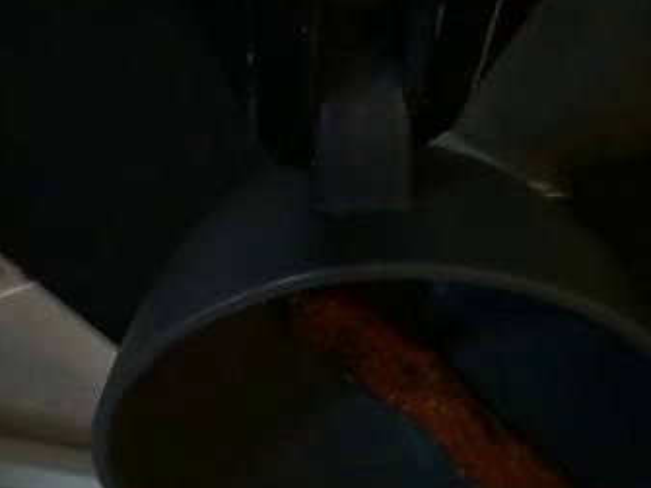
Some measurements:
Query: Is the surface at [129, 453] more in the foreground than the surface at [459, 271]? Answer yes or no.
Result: no
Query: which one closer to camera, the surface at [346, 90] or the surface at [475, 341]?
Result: the surface at [346, 90]
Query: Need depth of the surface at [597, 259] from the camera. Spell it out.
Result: four inches
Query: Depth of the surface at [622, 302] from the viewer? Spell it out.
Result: four inches
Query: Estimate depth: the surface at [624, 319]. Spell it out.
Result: three inches
